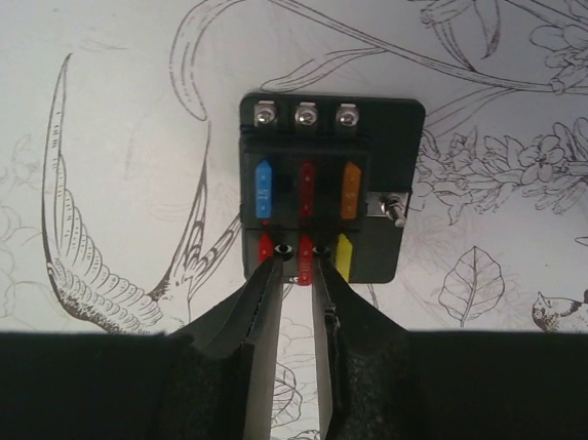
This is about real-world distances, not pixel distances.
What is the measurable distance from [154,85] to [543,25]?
143 mm

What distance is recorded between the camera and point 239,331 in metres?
0.079

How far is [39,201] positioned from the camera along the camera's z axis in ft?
0.560

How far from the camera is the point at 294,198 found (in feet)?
0.481

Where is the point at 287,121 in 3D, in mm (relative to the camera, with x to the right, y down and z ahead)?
(-2, -36, 149)

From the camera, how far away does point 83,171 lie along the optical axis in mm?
165

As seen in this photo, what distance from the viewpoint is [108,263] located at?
0.187 meters

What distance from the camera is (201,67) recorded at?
146 mm

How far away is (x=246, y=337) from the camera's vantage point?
0.076 metres

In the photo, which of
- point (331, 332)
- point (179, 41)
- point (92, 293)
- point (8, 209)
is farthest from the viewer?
point (92, 293)

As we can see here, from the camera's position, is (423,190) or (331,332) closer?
(331,332)

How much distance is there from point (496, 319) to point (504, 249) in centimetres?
4.5

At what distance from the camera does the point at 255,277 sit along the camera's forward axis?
0.386ft

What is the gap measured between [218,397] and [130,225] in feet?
0.461

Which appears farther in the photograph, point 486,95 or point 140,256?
point 140,256

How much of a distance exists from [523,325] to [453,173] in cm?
10.6

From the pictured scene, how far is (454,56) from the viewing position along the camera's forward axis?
5.76 inches

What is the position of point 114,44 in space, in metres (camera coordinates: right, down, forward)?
(-0.063, -0.062, 0.142)

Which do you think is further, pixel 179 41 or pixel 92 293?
pixel 92 293

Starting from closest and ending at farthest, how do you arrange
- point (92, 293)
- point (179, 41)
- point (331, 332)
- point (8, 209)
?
1. point (331, 332)
2. point (179, 41)
3. point (8, 209)
4. point (92, 293)

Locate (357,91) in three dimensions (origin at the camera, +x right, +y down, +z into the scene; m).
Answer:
(0.024, -0.049, 0.152)

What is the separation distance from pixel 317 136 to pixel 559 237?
0.425 ft

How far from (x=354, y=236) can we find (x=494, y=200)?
69mm
